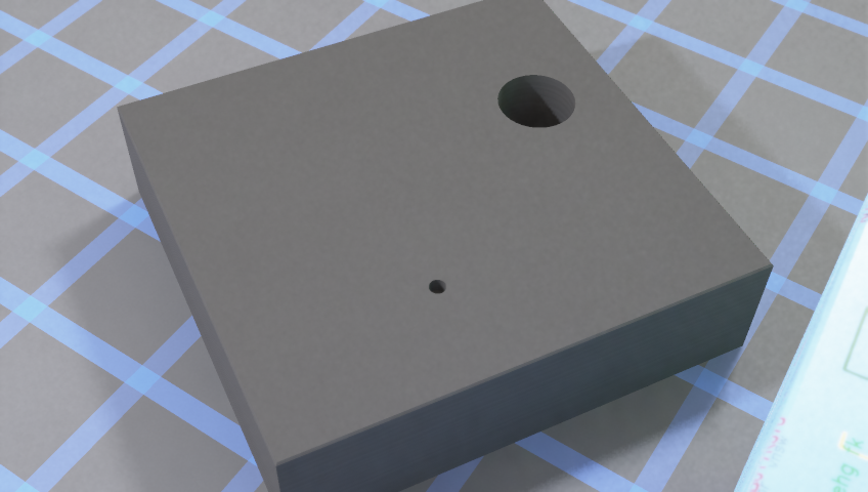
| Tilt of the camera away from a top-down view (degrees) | 40 |
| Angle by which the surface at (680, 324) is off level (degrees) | 90 |
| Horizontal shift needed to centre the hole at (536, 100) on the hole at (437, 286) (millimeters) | 70 |
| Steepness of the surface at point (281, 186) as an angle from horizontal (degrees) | 0 |
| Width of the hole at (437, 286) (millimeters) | 4 |
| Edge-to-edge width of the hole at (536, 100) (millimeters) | 21 |
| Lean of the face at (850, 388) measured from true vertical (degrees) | 90 |
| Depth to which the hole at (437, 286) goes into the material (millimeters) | 4 |
